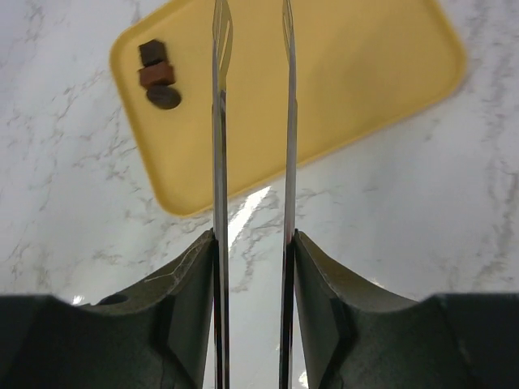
Right now, the yellow tray at 379,60 is 224 mm from the gripper tips.
